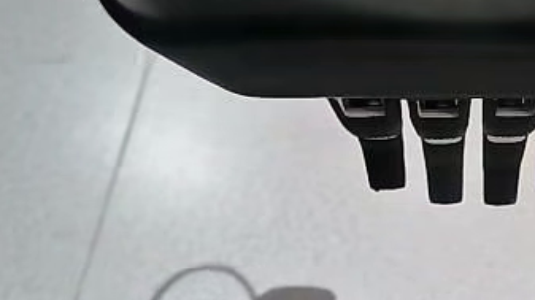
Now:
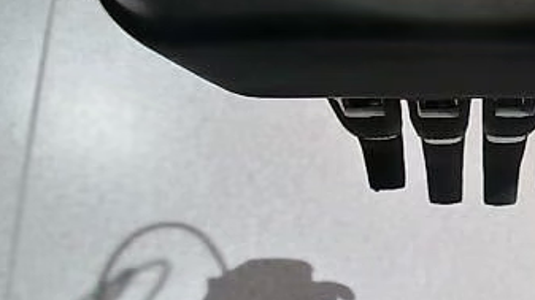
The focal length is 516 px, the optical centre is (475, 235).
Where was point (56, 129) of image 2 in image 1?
[142, 155]
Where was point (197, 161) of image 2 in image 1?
[262, 193]
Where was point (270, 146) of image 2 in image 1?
[330, 185]
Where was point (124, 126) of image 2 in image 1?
[202, 157]
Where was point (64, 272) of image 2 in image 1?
[128, 286]
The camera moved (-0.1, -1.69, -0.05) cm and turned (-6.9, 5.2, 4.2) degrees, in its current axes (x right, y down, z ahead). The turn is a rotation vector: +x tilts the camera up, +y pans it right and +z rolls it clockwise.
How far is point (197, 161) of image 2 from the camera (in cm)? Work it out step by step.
In image 1: (262, 193)
Lens distortion: small
Without the rotation = (262, 193) rotated by (6.9, -5.2, -4.2) degrees = (196, 145)
Parallax in y = 145 - 161 = -16 px
Pixels from centre = 145 - 235 = -90 px
Depth = (focal length * move down - pixels from centre * move ahead) / parallax = (516 * (-1.69) - (-90) * (-0.05)) / (-16) = (-872.04 - 4.5) / (-16) = -876.54 / (-16) = 54.8 cm
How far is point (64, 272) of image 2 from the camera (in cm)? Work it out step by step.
In image 1: (128, 286)
Lens distortion: small
Without the rotation = (128, 286) rotated by (6.9, -5.2, -4.2) degrees = (61, 254)
Parallax in y = 254 - 272 = -18 px
Pixels from centre = 254 - 235 = 19 px
Depth = (focal length * move down - pixels from centre * move ahead) / parallax = (516 * (-1.69) - 19 * (-0.05)) / (-18) = (-872.04 - (-0.95)) / (-18) = -871.09 / (-18) = 48.4 cm
